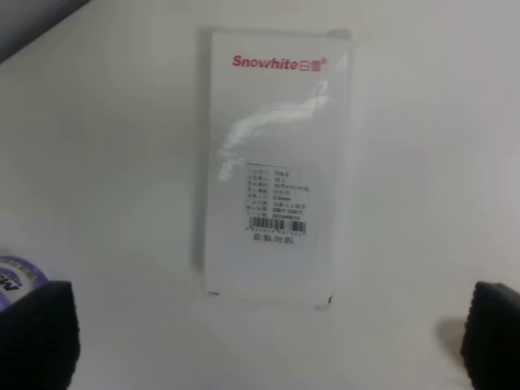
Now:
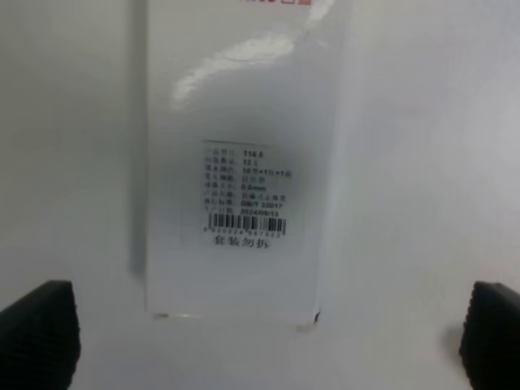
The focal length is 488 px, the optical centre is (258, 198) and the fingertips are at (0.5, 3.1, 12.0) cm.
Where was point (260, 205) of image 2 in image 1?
[287, 211]
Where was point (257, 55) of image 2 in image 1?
[286, 105]
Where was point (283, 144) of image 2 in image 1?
[303, 167]
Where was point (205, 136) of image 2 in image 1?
[248, 159]
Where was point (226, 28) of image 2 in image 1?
[264, 86]
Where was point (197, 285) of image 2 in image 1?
[240, 270]
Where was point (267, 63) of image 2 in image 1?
[292, 110]
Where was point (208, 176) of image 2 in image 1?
[249, 189]
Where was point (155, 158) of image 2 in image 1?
[212, 175]
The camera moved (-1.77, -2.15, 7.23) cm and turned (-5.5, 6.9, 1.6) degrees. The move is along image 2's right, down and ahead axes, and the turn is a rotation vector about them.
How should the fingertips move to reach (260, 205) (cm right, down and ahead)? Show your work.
Match in image 1: (287, 211)
Lens distortion: small
With the camera's turn undone = (287, 211) rotated by (5.5, -6.9, -1.6) degrees = (228, 164)
Parallax in y = 164 - 205 = -41 px
Pixels from centre = 164 - 198 = -34 px
Depth = (focal length * move down - pixels from centre * move ahead) / parallax = (488 * (-2.15) - (-34) * 7.23) / (-41) = (-1049.2 - (-245.82)) / (-41) = -803.38 / (-41) = 19.6 cm
Right of the camera = (x - centre x) * depth / focal length = (260 - 258) * 19.6 / 488 = 0.1 cm
Down from the camera = (y - centre y) * depth / focal length = (205 - 198) * 19.6 / 488 = 0.3 cm
From the fingertips = (right, down, depth) - fingertips = (0.1, 0.3, 19.6) - (0.5, 3.1, 12.0) = (-0.4, -2.8, 7.6) cm
Between the fingers? no
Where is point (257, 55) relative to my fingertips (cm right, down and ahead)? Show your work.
Match in image 1: (286, 105)
Lens distortion: small
With the camera's turn undone = (286, 105) rotated by (5.5, -6.9, -1.6) degrees = (224, 55)
Parallax in x = 224 - 257 = -33 px
Pixels from centre = 224 - 258 = -34 px
Depth = (focal length * move right - pixels from centre * move ahead) / parallax = (488 * (-1.77) - (-34) * 7.23) / (-33) = (-863.76 - (-245.82)) / (-33) = -617.94 / (-33) = 18.7 cm
Right of the camera = (x - centre x) * depth / focal length = (257 - 258) * 18.7 / 488 = 0.0 cm
Down from the camera = (y - centre y) * depth / focal length = (55 - 198) * 18.7 / 488 = -5.5 cm
From the fingertips = (right, down, depth) - fingertips = (0.0, -5.5, 18.7) - (0.5, 3.1, 12.0) = (-0.5, -8.6, 6.7) cm
Between the fingers? no
